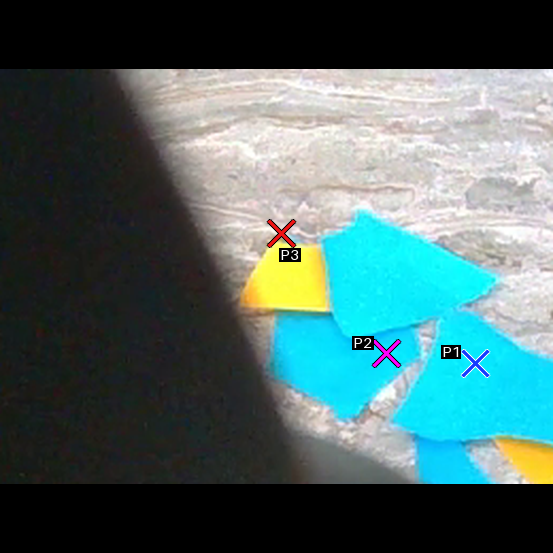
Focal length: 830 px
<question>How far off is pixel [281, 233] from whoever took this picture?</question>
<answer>42.2 cm</answer>
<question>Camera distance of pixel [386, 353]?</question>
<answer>36.6 cm</answer>
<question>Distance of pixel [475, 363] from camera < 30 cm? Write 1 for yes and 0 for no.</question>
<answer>0</answer>
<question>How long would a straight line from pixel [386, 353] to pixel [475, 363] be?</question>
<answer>3.7 cm</answer>
